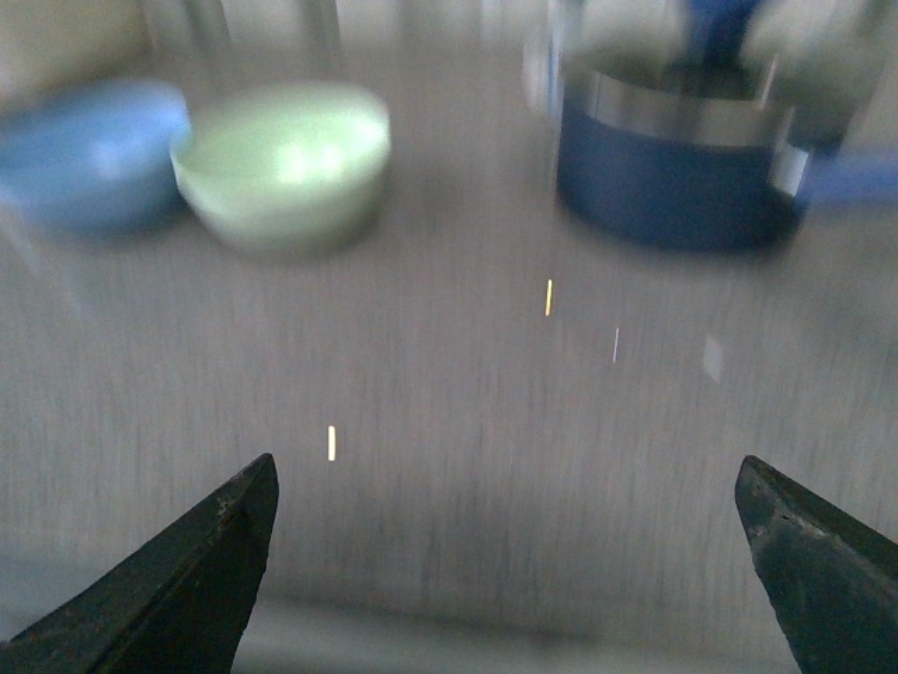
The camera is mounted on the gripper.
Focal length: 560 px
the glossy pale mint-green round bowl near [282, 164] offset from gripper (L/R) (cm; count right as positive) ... -13
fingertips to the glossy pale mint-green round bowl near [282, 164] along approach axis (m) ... 0.34
